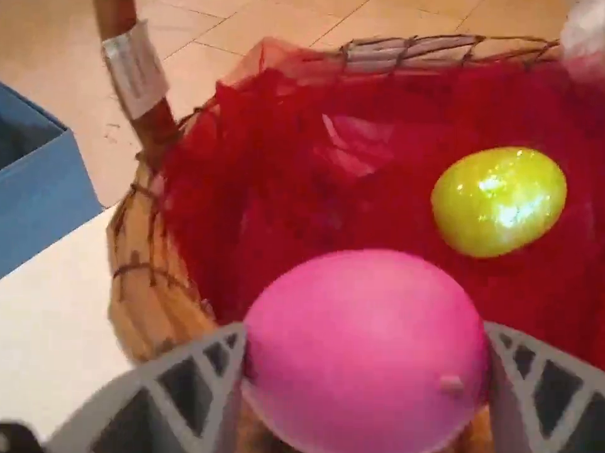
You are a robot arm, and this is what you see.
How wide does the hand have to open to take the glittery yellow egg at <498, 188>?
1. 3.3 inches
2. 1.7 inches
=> 2
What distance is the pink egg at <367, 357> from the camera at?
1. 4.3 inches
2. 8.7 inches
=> 1
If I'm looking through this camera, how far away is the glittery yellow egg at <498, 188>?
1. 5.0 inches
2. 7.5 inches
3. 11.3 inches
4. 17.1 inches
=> 2
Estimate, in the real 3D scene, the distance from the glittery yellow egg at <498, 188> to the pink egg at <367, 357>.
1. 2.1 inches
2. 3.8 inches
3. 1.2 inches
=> 2
